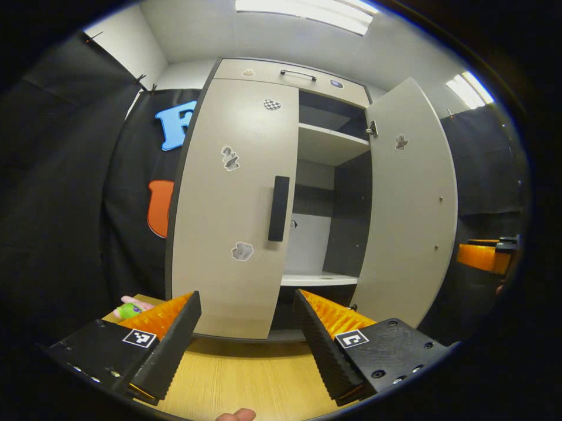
closer one? the spot at pixel (343,270) / the spot at pixel (199,180)
Answer in JSON.
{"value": "spot at pixel (199,180)"}
Where in the image do you see the shoe cabinet, and how far from the camera (in cm)? Answer in JSON.
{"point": [290, 73], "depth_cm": 42.6}
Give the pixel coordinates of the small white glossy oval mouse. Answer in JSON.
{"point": null}
